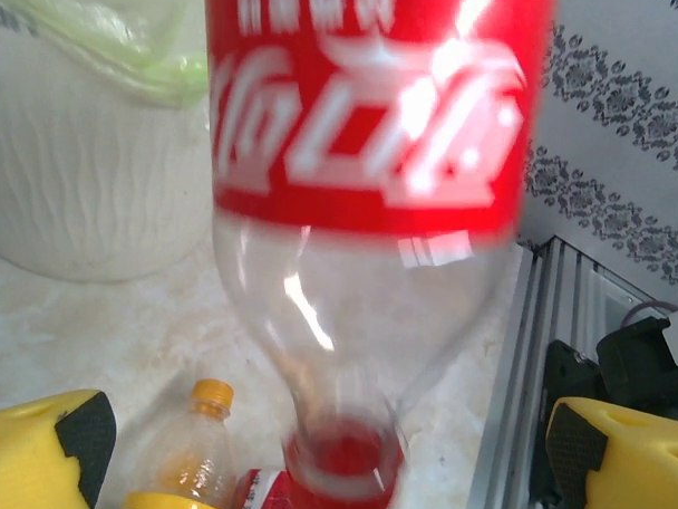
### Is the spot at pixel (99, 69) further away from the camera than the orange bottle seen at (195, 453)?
nope

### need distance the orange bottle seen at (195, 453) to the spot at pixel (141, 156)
19.2 cm

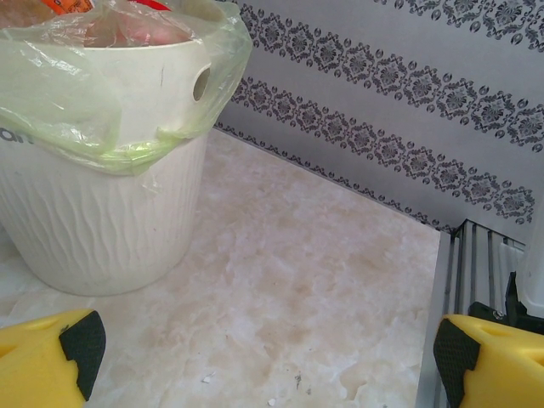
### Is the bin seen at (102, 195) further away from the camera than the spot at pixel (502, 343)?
yep

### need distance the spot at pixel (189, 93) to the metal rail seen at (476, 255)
56.2 cm

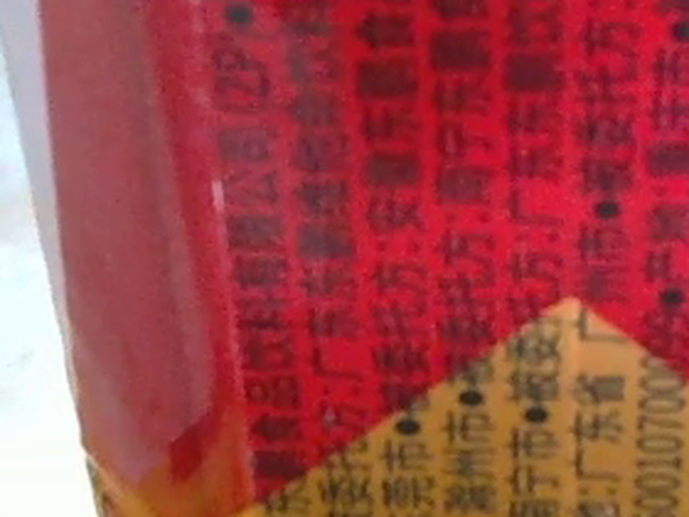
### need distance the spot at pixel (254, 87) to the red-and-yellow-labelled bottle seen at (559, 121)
1.6 cm

